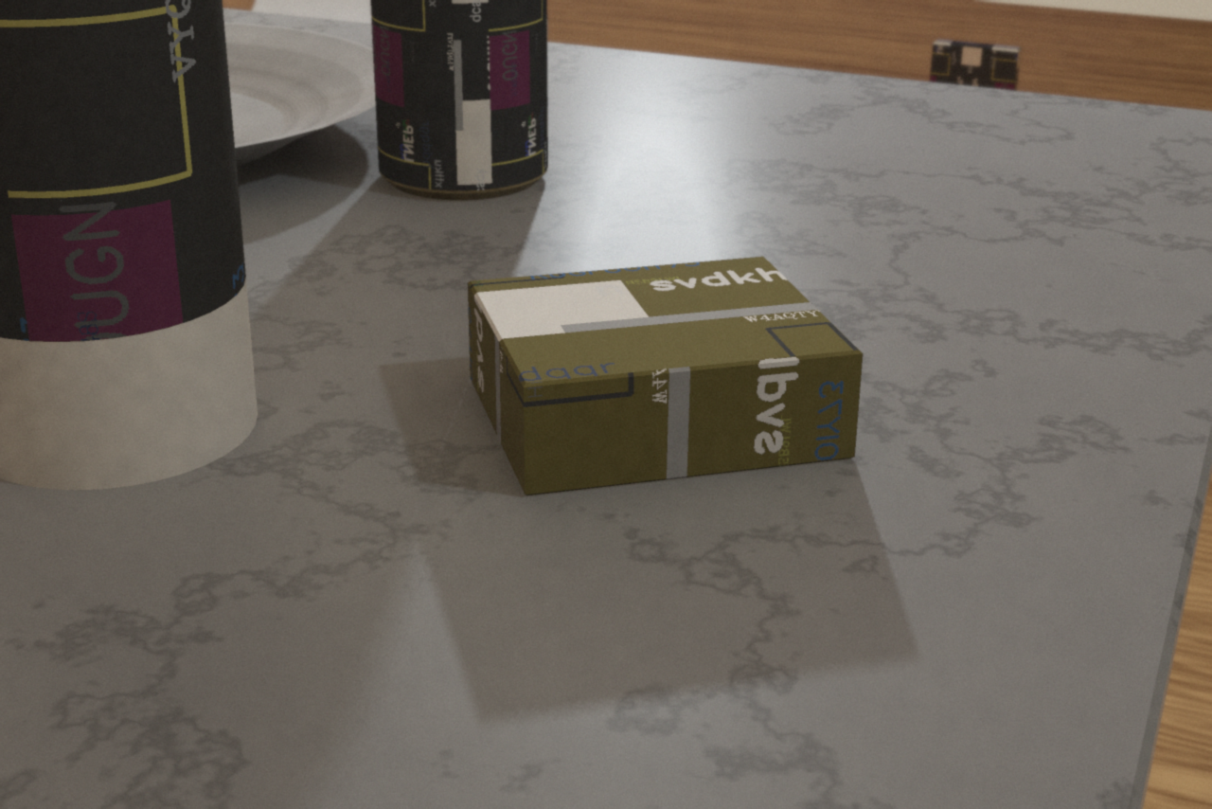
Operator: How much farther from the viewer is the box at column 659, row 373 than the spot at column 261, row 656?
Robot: about 61 millimetres
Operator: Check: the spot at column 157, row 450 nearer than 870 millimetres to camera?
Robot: yes
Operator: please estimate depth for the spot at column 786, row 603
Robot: about 375 millimetres
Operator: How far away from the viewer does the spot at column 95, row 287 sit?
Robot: about 400 millimetres
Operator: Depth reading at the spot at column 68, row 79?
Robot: about 379 millimetres
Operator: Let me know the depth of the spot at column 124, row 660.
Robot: about 352 millimetres
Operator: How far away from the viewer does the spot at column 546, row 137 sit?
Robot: about 650 millimetres
